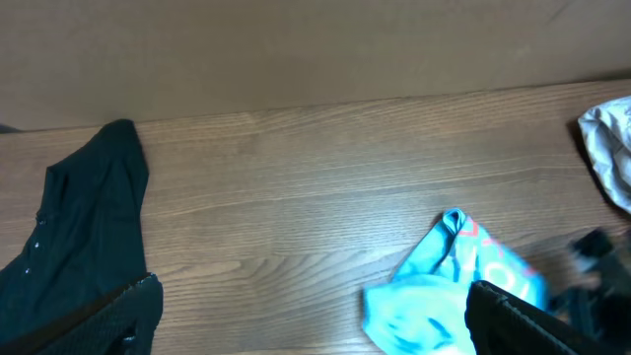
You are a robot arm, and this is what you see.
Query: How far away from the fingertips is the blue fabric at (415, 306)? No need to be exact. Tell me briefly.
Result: Around 373 mm, I'd say.
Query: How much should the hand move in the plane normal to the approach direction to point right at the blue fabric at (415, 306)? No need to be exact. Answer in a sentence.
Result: Go 130 mm right and 263 mm down.
